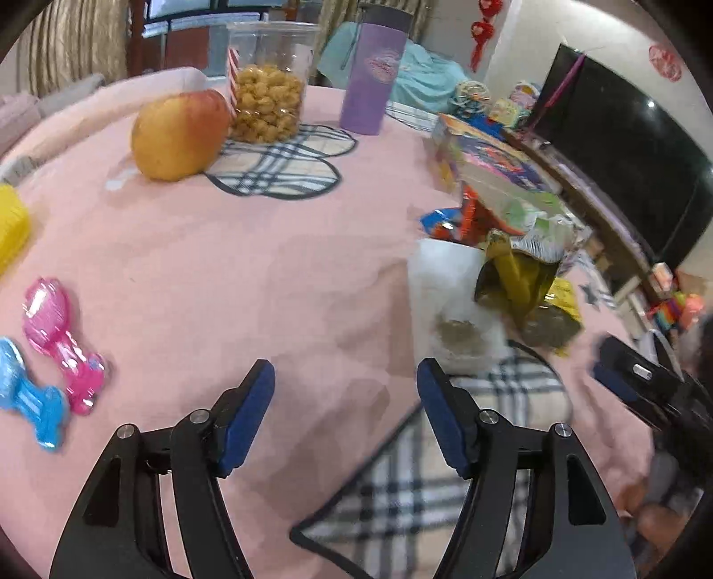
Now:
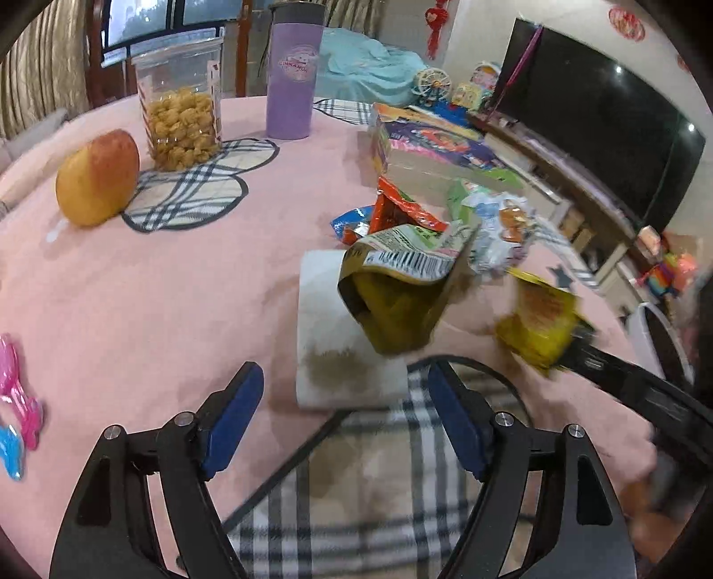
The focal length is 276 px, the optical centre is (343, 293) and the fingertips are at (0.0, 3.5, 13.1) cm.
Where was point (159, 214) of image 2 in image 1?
[254, 180]
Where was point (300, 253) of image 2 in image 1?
[404, 239]
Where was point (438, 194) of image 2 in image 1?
[499, 208]
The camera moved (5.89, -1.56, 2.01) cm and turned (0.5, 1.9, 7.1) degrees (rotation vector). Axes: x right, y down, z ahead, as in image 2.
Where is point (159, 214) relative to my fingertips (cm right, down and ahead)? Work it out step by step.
In image 1: (254, 180)
Lens distortion: too large to triangulate
Estimated depth ~ 18.5 cm
Right of the camera ~ -15.2 cm
Down from the camera ~ -6.6 cm
From the fingertips = (right, down, depth) - fingertips = (-15.2, -6.6, 18.5) - (0.0, 3.5, 13.1) = (-15.2, -10.1, 5.4) cm
Between the fingers? no
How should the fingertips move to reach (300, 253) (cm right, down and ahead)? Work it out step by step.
In image 1: (404, 239)
Lens distortion: small
Corrected for the turn = (404, 239) rotated by (-0.5, -1.9, -7.1) degrees = (387, 235)
Parallax in x = 387 - 300 = 87 px
Pixels from centre = 387 - 343 = 44 px
Depth = (focal length * move right - pixels from centre * move ahead) / parallax = (276 * 5.89 - 44 * 2.01) / 87 = (1625.64 - 88.44) / 87 = 1537.2 / 87 = 17.7 cm
Right of the camera = (x - centre x) * depth / focal length = (300 - 343) * 17.7 / 276 = -2.8 cm
Down from the camera = (y - centre y) * depth / focal length = (253 - 293) * 17.7 / 276 = -2.6 cm
From the fingertips = (right, down, depth) - fingertips = (-2.8, -2.6, 17.7) - (0.0, 3.5, 13.1) = (-2.8, -6.1, 4.6) cm
Between the fingers? no
